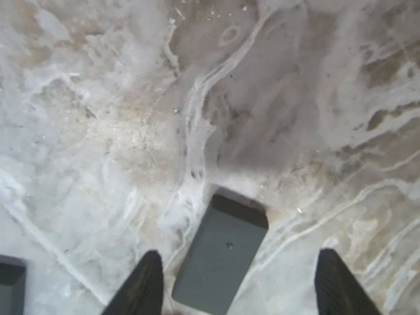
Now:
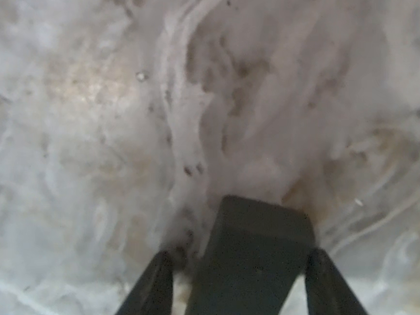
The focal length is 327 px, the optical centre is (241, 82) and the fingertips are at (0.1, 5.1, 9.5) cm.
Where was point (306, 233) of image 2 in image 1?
[264, 229]
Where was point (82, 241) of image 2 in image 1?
[114, 217]
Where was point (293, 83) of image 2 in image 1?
[263, 126]
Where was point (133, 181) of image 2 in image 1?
[157, 177]
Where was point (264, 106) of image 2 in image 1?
[245, 138]
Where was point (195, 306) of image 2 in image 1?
[182, 278]
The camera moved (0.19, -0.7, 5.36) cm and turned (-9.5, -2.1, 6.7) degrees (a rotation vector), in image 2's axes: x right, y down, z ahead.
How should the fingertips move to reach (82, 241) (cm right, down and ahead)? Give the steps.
Match in image 1: (114, 217)
Lens distortion: small
With the camera's turn undone = (114, 217) rotated by (9.5, 2.1, -6.7) degrees = (146, 168)
Shift in y = 168 − 241 = -73 px
Pixels from centre = 168 − 82 = 86 px
Depth = (focal length × move down − pixels from centre × move ahead) ÷ shift = (327 × (-0.7) − 86 × 5.36) ÷ (-73) = (-228.9 − 460.96) ÷ (-73) = -689.86 ÷ (-73) = 9.5 cm
Right of the camera ≈ -4.6 cm
Down from the camera ≈ 4.3 cm
Offset = (right, down, depth) − fingertips = (-4.6, 4.3, 9.5) − (0.1, 5.1, 9.5) = (-4.7, -0.8, 0.0) cm
Between the fingers? maybe
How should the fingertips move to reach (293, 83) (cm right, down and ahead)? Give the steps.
Match in image 1: (263, 126)
Lens distortion: small, but non-square pixels can throw off triangulation
Depth ≈ 7.6 cm
Right of the camera = (x − centre x) × depth ÷ focal length = (293 − 241) × 7.6 ÷ 327 = 1.2 cm
Down from the camera = (y − centre y) × depth ÷ focal length = (83 − 82) × 7.6 ÷ 327 = 0.0 cm
Offset = (right, down, depth) − fingertips = (1.2, 0.0, 7.6) − (0.1, 5.1, 9.5) = (1.1, -5.1, -1.9) cm
Between the fingers? no
